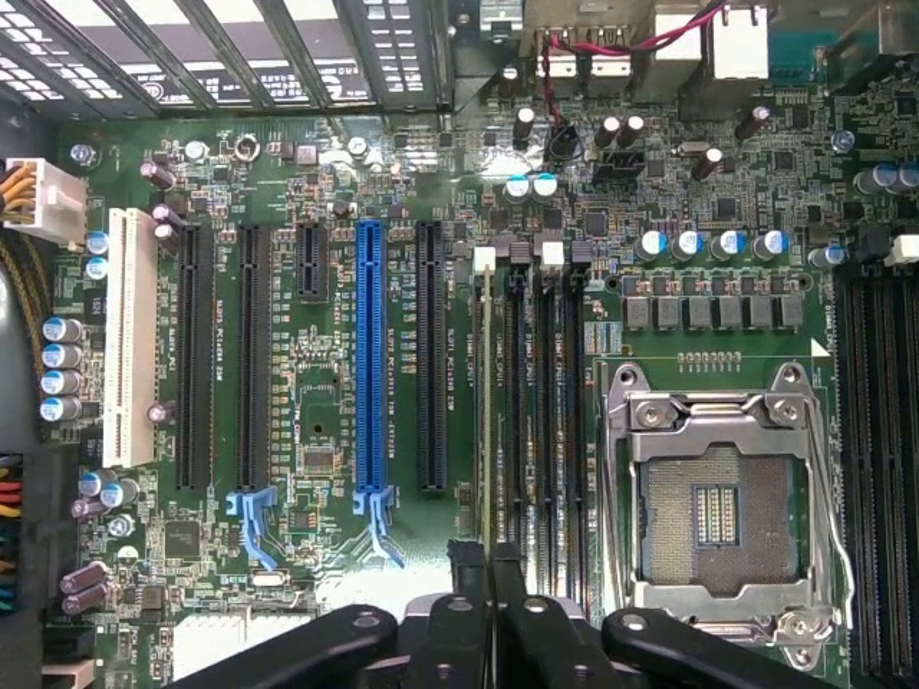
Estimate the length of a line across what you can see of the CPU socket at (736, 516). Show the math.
Real span ≈ 7.7 cm
Edges: (605, 516), (836, 516)
Span in the image = 836 - 605 = 231 px
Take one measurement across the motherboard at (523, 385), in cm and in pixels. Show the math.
Real span ≈ 26.3 cm
Edges: (81, 387), (836, 384)
Span in the image = √((836 - 81)² + (387 - 384)²) = 755 px
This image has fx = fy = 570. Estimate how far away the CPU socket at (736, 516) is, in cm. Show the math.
Depth = focal length · real span / span in the image = 570 · 7.7 / 231 = 19.0 cm
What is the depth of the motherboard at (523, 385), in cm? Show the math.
Depth = focal length · real span / span in the image = 570 · 26.3 / 755 = 19.9 cm
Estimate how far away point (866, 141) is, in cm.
19.8
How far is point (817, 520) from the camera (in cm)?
18.7
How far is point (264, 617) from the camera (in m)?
0.188
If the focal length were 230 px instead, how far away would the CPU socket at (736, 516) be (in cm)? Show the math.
Depth = focal length · real span / span in the image = 230 · 7.7 / 231 = 7.7 cm
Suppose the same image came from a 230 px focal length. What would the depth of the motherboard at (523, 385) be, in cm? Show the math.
Depth = focal length · real span / span in the image = 230 · 26.3 / 755 = 8.0 cm
